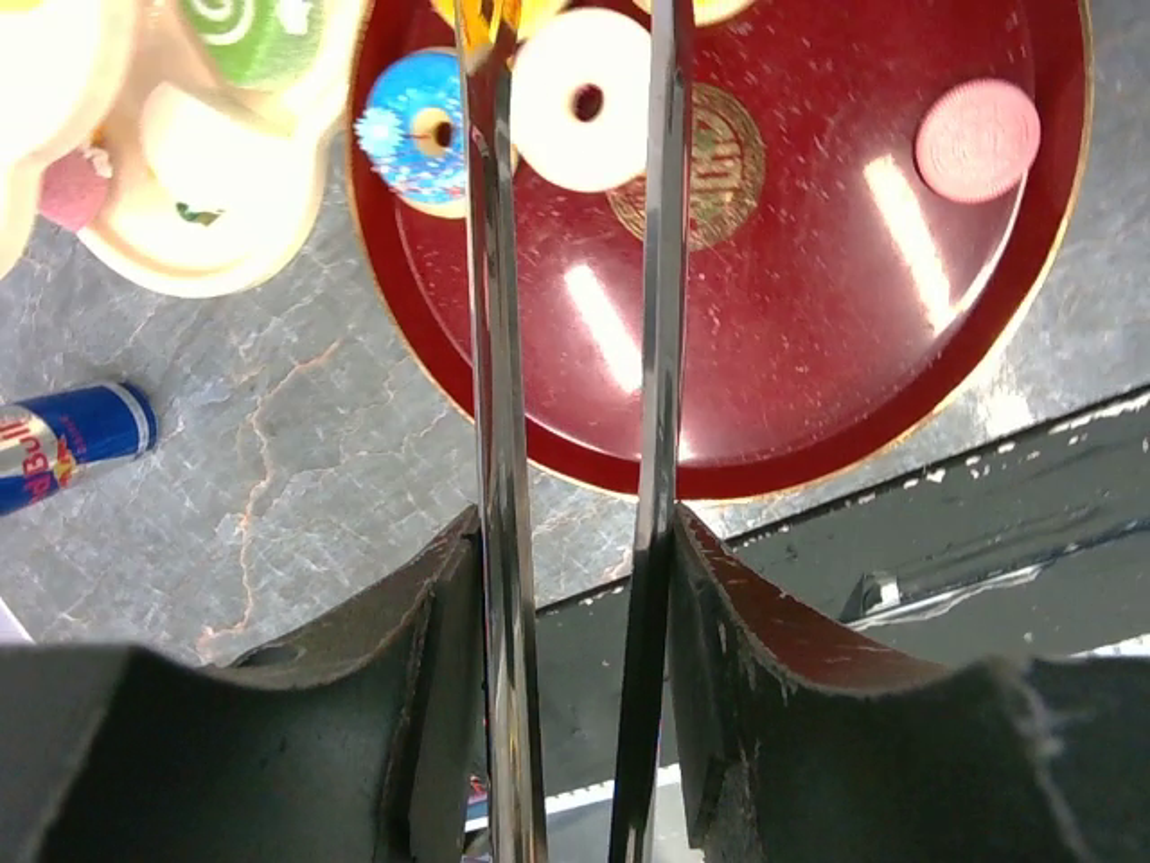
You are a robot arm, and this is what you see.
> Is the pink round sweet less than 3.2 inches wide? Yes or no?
yes
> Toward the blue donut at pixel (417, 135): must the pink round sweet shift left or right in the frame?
left
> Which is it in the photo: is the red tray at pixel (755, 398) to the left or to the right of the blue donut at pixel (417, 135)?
right
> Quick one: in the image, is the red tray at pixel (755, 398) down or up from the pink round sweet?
down
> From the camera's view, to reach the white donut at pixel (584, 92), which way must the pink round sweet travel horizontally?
left
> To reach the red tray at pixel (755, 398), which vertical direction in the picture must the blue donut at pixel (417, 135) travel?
down
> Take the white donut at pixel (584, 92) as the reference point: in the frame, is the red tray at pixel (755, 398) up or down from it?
down
